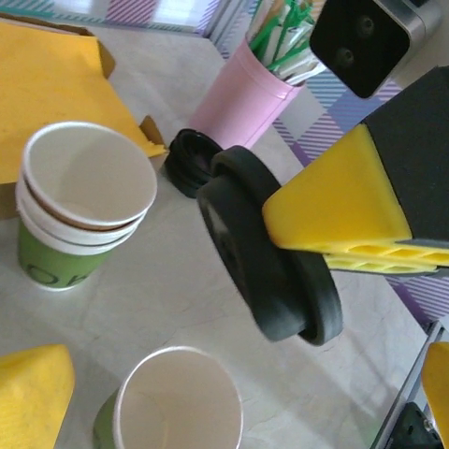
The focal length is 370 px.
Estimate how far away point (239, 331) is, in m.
0.424
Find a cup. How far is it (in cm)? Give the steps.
Position in the image: (245, 98)
Opposite edges: (214, 82), (268, 125)
Size in the image = √((268 - 214)² + (125 - 82)²) = 69 px
True size ≈ 9.6 cm
Depth = focal length · true size / size in the image = 370 · 9.6 / 69 = 51.5 cm
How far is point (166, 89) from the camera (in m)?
0.582
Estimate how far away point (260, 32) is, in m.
0.449
